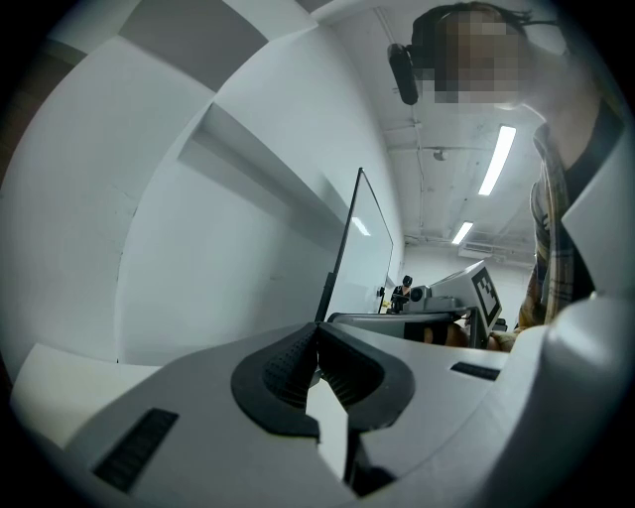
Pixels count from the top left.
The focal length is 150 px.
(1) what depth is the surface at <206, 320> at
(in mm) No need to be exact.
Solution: About 479 millimeters
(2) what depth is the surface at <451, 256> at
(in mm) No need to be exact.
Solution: About 3580 millimeters
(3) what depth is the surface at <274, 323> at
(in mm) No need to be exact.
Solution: About 758 millimeters
